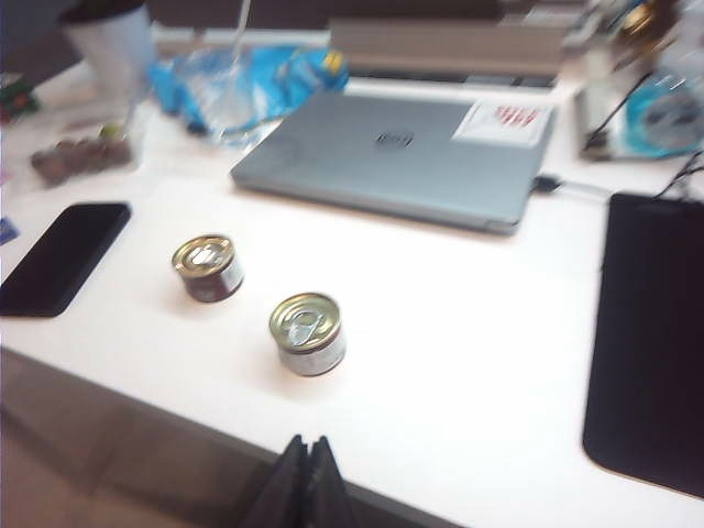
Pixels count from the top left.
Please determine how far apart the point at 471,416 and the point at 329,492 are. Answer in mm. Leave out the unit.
277

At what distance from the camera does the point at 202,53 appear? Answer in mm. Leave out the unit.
621

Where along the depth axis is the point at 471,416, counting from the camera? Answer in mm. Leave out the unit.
339

